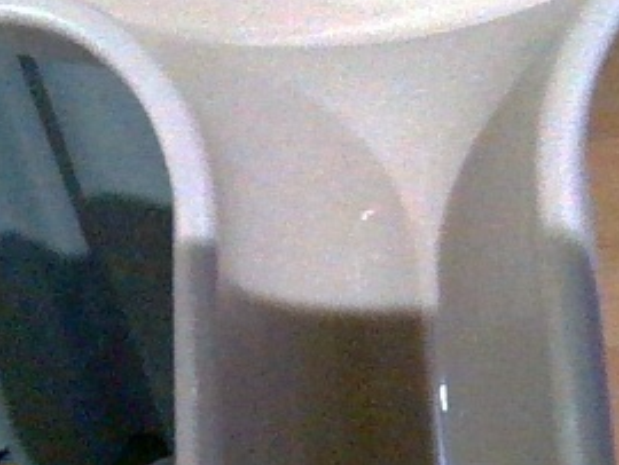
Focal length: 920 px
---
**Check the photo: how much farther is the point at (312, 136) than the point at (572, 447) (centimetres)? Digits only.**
4.2

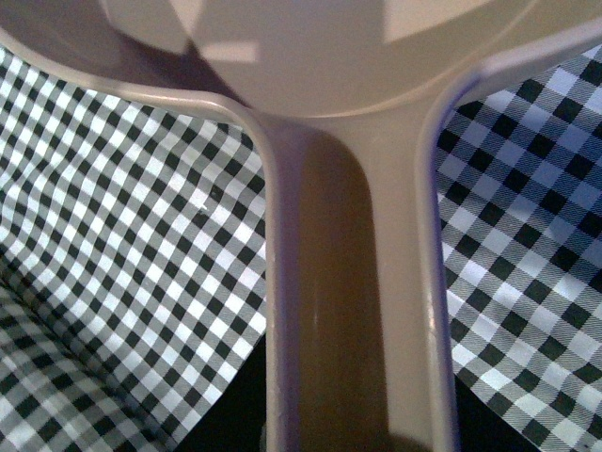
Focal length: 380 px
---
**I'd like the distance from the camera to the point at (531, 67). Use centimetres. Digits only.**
7.1

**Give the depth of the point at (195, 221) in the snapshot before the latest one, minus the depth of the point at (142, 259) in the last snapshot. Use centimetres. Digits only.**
-20.2

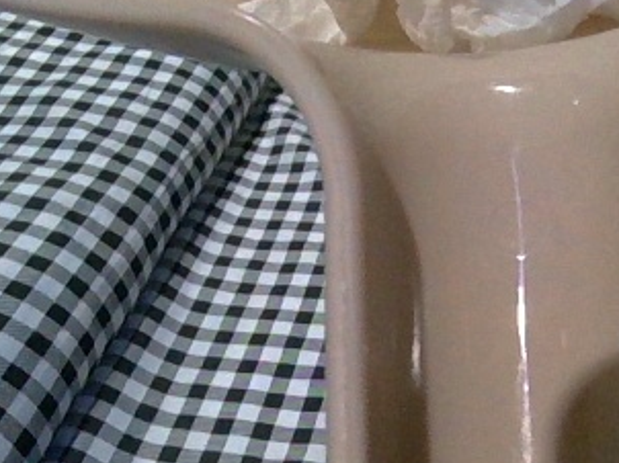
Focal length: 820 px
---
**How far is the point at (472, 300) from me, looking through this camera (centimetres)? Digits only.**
8.4

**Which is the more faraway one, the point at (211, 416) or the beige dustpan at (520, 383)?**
point at (211, 416)

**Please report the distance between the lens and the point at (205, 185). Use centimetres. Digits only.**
56.9

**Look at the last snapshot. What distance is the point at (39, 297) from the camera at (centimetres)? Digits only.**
40.9

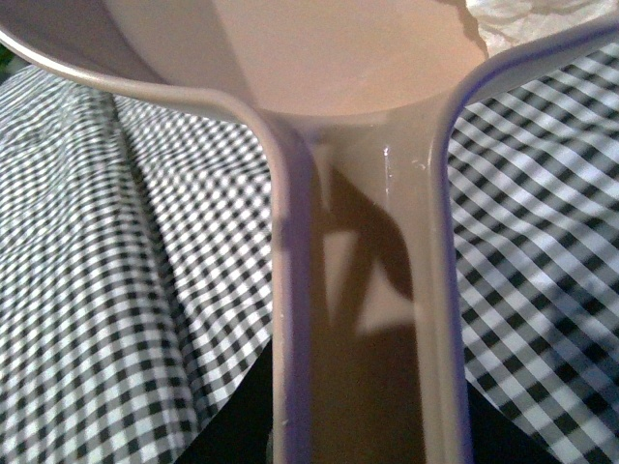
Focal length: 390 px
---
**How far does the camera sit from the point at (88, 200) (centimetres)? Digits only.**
52.2

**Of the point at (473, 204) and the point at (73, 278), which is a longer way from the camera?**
point at (73, 278)

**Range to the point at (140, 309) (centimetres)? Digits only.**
39.7

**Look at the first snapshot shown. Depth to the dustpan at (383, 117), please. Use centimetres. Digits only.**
10.5

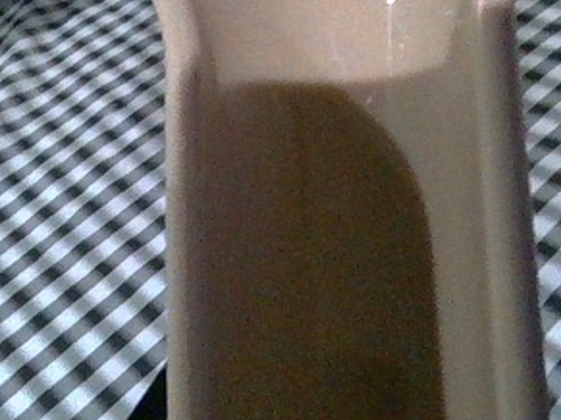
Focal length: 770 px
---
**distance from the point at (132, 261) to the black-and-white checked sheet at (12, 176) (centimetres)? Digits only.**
11.4

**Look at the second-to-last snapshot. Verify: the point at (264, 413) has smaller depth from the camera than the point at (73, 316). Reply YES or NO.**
YES

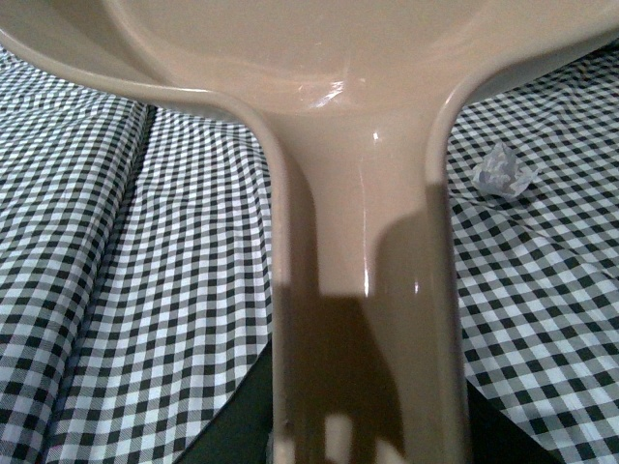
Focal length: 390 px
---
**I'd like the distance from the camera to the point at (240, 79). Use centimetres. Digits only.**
14.7

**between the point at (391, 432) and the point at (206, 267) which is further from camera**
point at (206, 267)

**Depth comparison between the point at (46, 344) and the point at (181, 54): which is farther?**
point at (46, 344)

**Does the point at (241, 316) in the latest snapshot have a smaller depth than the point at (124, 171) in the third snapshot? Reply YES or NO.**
YES

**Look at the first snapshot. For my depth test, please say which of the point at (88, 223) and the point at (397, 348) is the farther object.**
point at (88, 223)

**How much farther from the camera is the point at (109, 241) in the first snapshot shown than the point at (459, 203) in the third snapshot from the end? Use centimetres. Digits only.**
38.5

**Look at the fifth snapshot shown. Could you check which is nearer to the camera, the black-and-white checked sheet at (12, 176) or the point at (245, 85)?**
point at (245, 85)

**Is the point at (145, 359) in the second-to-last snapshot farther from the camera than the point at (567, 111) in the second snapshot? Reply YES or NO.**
YES

